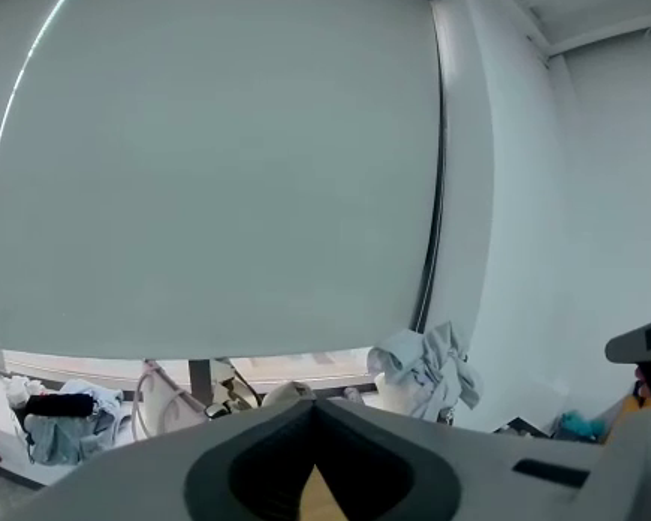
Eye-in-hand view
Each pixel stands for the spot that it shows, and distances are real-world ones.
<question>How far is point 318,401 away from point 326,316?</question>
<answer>My estimate is 73.5 centimeters.</answer>
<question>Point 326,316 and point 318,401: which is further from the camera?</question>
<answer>Point 326,316, I'd say.</answer>
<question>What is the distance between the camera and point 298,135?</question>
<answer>I'd say 71.7 centimeters.</answer>
